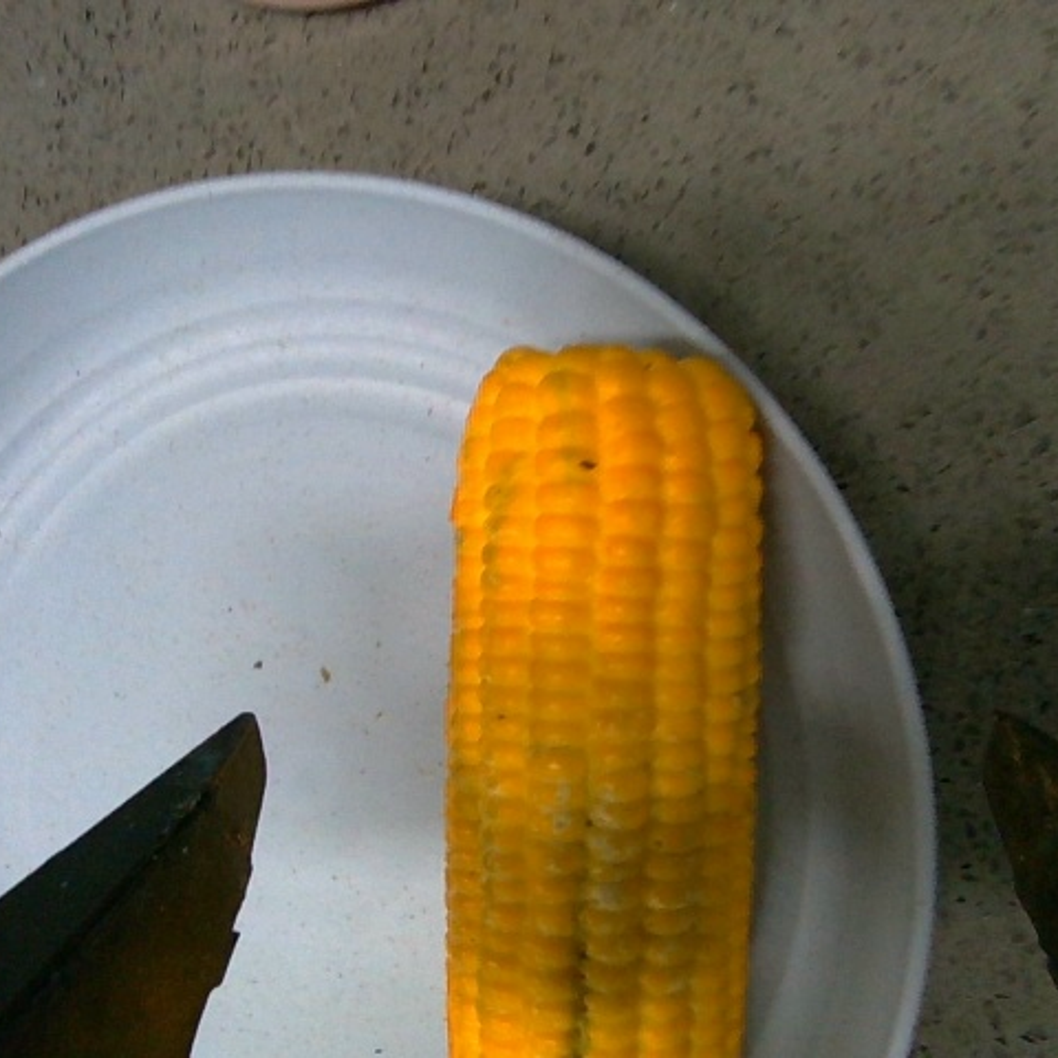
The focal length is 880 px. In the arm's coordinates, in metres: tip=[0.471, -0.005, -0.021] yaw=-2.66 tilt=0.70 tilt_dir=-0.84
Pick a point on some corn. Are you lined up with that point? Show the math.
Corn: at (607, 501)
Going straight down, the gripper lands at: (619, 728)
Offset right in the image: about -0.001 m
Offset up in the image: about 0.030 m
Image right, in the arm's axes = (cos(yaw), sin(yaw)) = (cos(-2.66), sin(-2.66)) = (-0.886, -0.463)
Image up, in the arm's axes = (-sin(yaw), cos(yaw)) = (0.463, -0.886)
Move = offset right * image right + offset up * image up = -0.001 * (-0.886, -0.463) + 0.030 * (0.463, -0.886) = (0.015, -0.026) m
Goal = tip + move = (0.471, -0.005) + (0.015, -0.026) = (0.486, -0.031) m
Length of the move = sqrt(0.015^2 + (-0.026)^2) = 0.030 m
Lined up (within 0.02 m)? 0.030 >= 0.02, so no
